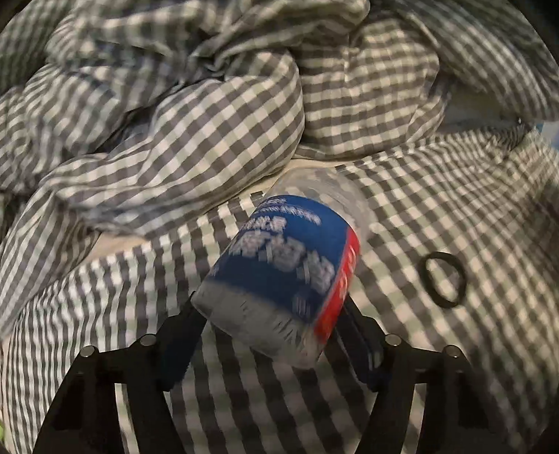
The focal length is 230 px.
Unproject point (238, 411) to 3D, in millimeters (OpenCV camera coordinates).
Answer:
(-21, 100, 91)

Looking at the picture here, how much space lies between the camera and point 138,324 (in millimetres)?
132

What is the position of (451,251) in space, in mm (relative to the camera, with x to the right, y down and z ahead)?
(125, 16, 128)

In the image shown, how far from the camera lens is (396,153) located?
18.8 cm

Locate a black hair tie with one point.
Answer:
[444,278]

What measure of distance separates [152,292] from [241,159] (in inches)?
4.80

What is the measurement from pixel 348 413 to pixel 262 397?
4.8 cm

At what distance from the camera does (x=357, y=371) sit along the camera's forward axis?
0.073 metres

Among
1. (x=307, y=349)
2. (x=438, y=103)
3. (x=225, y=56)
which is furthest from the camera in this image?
(x=438, y=103)

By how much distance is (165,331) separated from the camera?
0.076 m

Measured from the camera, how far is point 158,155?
0.151 meters

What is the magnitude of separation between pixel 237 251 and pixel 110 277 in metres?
0.152

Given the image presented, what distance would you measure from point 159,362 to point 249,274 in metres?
0.050

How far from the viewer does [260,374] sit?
0.106 meters

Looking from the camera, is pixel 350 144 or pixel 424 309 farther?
pixel 350 144

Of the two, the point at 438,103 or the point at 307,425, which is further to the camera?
the point at 438,103

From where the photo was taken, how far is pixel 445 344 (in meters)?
0.092

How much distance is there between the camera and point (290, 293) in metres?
0.081
